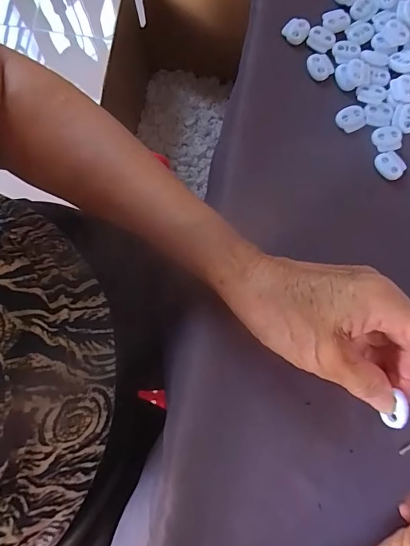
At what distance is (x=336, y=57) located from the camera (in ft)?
1.03

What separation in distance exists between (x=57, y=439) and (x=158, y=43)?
2.392 ft

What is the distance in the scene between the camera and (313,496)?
27.4 cm

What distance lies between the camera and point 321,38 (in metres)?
0.32

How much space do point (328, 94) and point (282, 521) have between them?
309 millimetres

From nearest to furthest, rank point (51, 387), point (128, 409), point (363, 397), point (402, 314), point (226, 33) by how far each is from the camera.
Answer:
point (402, 314) → point (363, 397) → point (51, 387) → point (128, 409) → point (226, 33)

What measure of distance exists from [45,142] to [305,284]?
0.18m

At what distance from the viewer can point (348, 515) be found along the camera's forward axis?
0.888 ft

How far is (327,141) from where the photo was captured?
31.2 centimetres

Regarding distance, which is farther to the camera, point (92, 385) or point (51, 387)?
point (92, 385)

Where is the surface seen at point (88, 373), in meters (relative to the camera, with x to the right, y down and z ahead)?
(-0.085, 0.072, 0.306)

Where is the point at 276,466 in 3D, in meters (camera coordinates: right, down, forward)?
(0.048, 0.126, 0.278)

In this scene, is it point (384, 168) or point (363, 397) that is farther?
point (384, 168)

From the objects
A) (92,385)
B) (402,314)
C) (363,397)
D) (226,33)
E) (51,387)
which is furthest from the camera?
(226,33)

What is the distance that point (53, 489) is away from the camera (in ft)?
0.94

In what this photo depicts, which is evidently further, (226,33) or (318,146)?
(226,33)

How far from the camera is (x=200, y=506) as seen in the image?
10.98 inches

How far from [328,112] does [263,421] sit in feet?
0.78

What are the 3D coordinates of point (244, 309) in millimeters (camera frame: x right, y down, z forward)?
(23, 20, 231)

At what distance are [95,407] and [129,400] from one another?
14.9 cm

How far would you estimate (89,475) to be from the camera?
31.0cm

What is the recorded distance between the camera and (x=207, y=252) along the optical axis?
236mm

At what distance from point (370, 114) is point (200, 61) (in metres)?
0.60
